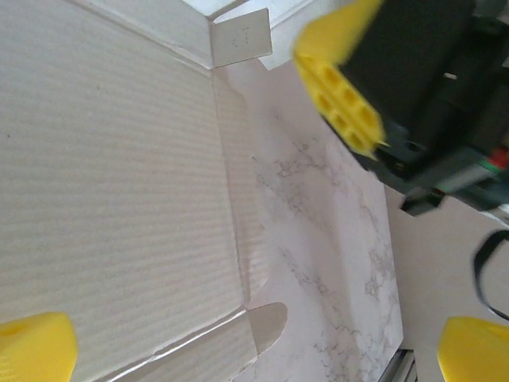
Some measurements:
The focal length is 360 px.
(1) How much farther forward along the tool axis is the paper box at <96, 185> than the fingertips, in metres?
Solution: 0.05
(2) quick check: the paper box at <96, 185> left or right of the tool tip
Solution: left
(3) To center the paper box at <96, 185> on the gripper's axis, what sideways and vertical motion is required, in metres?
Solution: left: 0.06 and up: 0.02
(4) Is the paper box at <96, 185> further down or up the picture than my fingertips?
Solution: up
